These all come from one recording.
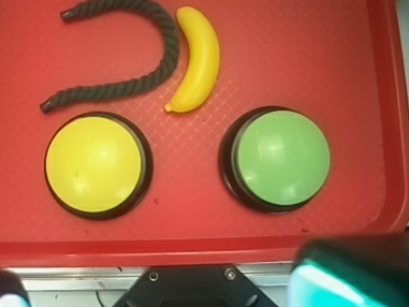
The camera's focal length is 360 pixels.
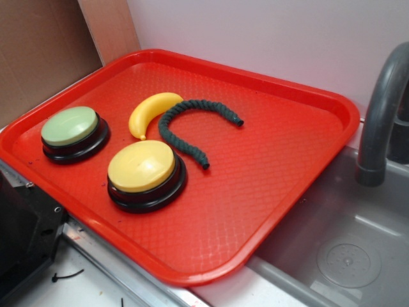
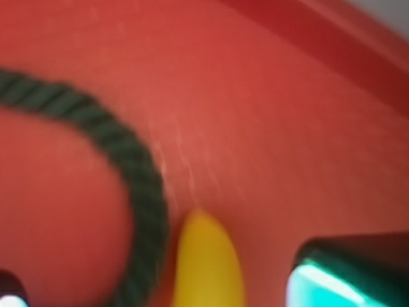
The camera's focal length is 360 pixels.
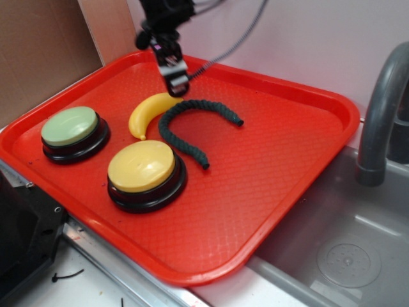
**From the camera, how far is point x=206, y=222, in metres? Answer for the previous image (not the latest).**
From where the picture was taken, point x=206, y=222 is about 0.105 m away.

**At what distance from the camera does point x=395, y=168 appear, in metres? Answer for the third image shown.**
From where the picture was taken, point x=395, y=168 is about 0.125 m away.

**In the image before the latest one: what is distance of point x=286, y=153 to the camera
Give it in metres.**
The distance from the camera to point x=286, y=153 is 0.119 m.

